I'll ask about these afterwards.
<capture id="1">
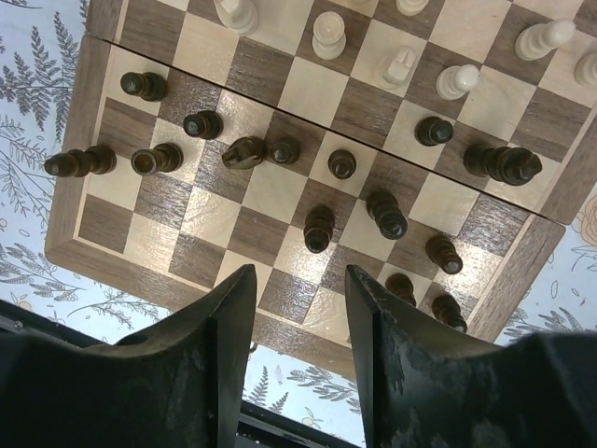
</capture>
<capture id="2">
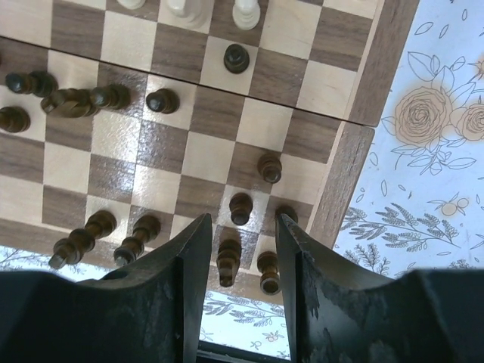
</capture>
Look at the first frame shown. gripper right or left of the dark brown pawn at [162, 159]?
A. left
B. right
B.

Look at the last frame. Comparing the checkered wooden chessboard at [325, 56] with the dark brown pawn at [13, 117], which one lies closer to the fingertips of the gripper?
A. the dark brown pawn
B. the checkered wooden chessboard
B.

